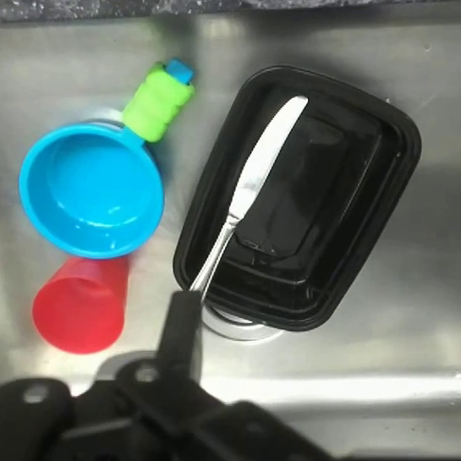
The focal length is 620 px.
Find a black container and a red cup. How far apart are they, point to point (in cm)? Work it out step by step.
Black container: pixel (306, 235), depth: about 57.2 cm
Red cup: pixel (77, 310), depth: about 53.9 cm
Difference across the image: about 21.2 cm
Depth difference = 57.2 - 53.9 = 3.3 cm
Total distance = sqrt(difference across the image^2 + depth difference^2) = sqrt(21.2^2 + 3.3^2) = 21.5 cm
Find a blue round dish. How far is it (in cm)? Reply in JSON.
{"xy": [92, 197], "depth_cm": 54.8}
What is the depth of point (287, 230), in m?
0.570
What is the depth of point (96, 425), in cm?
11.1
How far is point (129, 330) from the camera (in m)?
0.618
